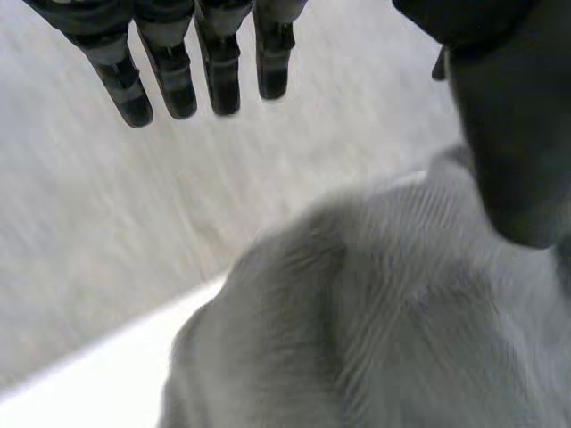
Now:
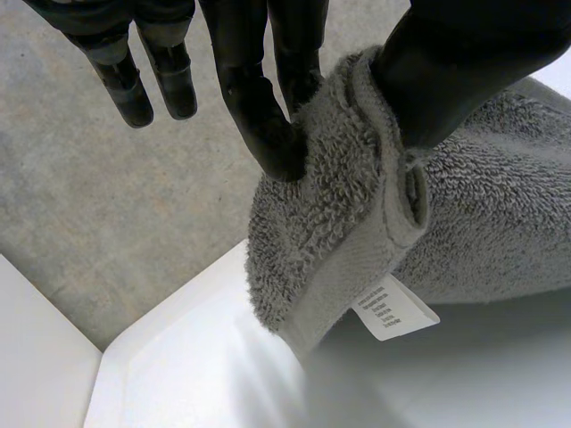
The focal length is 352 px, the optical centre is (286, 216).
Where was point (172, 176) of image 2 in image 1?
[14, 257]
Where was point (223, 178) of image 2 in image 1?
[87, 268]
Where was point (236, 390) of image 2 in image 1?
out of view
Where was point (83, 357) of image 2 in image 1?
out of view
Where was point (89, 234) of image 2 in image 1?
out of view
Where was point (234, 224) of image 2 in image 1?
[89, 326]
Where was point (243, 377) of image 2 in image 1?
out of view
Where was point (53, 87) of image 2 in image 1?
out of view
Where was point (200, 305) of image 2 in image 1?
out of view
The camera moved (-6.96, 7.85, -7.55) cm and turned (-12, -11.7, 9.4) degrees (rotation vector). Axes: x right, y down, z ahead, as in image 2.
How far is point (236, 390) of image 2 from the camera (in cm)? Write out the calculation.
In image 1: out of view, so can't triangulate
Estimated depth ≈ 34.7 cm
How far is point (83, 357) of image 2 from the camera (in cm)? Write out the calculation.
In image 1: out of view, so can't triangulate
Estimated depth ≈ 59.7 cm
